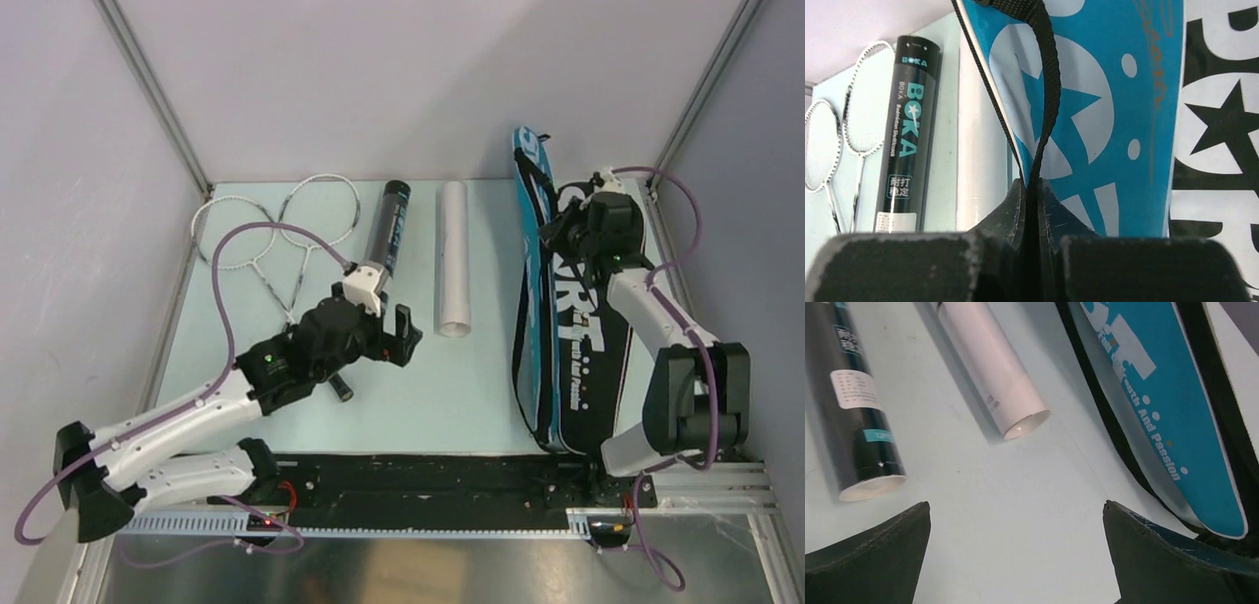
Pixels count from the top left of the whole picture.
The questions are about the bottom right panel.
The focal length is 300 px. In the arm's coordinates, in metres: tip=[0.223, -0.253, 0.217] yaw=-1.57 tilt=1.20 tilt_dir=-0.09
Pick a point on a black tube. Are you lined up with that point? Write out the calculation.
Black tube: pixel (841, 399)
Going straight down, the gripper lands at: (978, 542)
Offset right in the image ≈ -0.146 m
Offset up in the image ≈ 0.130 m
Image right, in the arm's axes = (cos(yaw), sin(yaw)) = (cos(-1.57), sin(-1.57)) = (0.001, -1.000)
Image up, in the arm's axes = (-sin(yaw), cos(yaw)) = (1.000, 0.001)
Move = offset right × image right + offset up × image up = -0.146 × (0.001, -1.000) + 0.130 × (1.000, 0.001) = (0.130, 0.146) m
New position = tip + move = (0.223, -0.253) + (0.130, 0.146) = (0.353, -0.107) m
Length of the move = √(0.130² + 0.146²) = 0.195 m
Lined up (within 0.02 m)? 0.195 ≥ 0.02, so no
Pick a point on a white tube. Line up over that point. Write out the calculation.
White tube: pixel (988, 361)
Going straight down, the gripper lands at: (978, 542)
Offset right in the image ≈ -0.003 m
Offset up in the image ≈ 0.204 m
Image right, in the arm's axes = (cos(yaw), sin(yaw)) = (cos(-1.57), sin(-1.57)) = (0.001, -1.000)
Image up, in the arm's axes = (-sin(yaw), cos(yaw)) = (1.000, 0.001)
Move = offset right × image right + offset up × image up = -0.003 × (0.001, -1.000) + 0.204 × (1.000, 0.001) = (0.204, 0.003) m
New position = tip + move = (0.223, -0.253) + (0.204, 0.003) = (0.427, -0.250) m
Length of the move = √(0.204² + 0.003²) = 0.204 m
Lined up before the move (within 0.02 m)? 0.204 ≥ 0.02, so no
